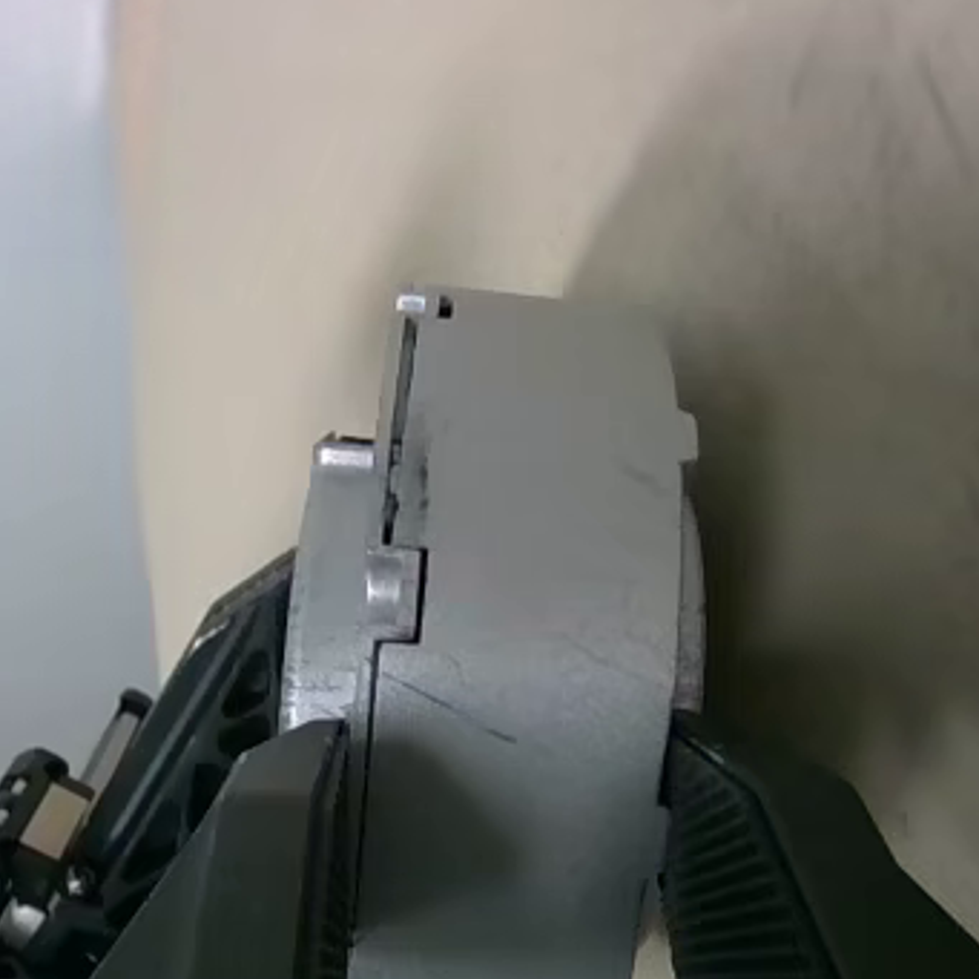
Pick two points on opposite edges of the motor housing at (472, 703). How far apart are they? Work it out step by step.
Real size ≈ 3.1 cm
Endpoints: (285, 685), (668, 722)
Size in the image = √((668 − 285)² + (722 − 685)²) = 385 px
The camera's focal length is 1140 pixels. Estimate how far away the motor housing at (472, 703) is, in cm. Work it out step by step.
Distance = focal length × real size ÷ size in the image = 1140 × 3.1 ÷ 385 = 9.2 cm
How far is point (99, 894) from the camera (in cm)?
19.1
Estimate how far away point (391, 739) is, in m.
0.092
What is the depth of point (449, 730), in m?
0.092
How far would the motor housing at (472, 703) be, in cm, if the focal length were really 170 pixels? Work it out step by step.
Distance = focal length × real size ÷ size in the image = 170 × 3.1 ÷ 385 = 1.4 cm
